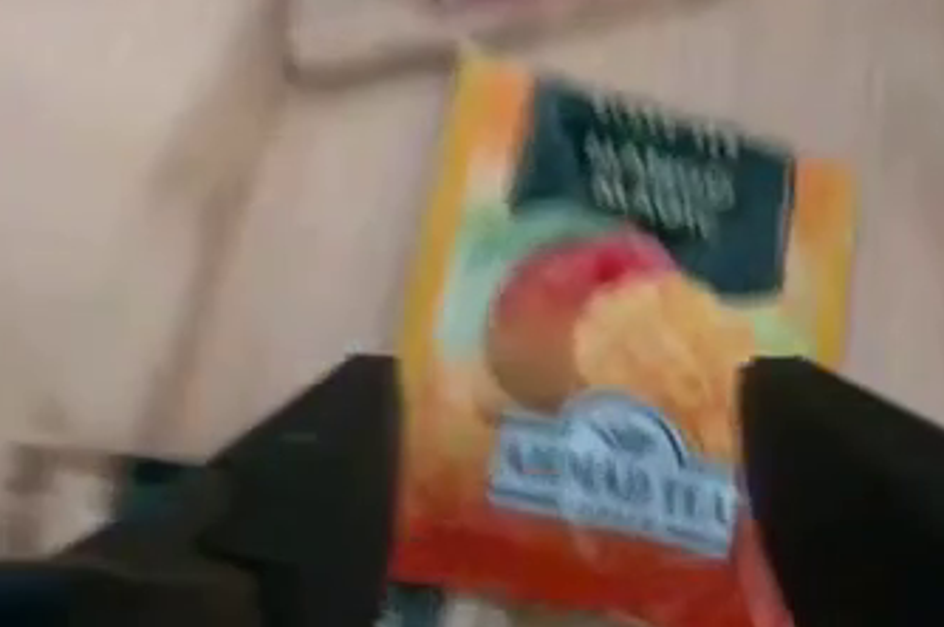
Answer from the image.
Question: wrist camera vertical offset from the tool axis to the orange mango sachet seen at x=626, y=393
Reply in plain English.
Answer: It's 0.4 inches down.

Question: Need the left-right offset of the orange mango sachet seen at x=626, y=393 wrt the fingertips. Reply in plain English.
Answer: 0.3 inches right, approximately.

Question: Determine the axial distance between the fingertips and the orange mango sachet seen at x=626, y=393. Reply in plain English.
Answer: That'd be 0.5 inches.

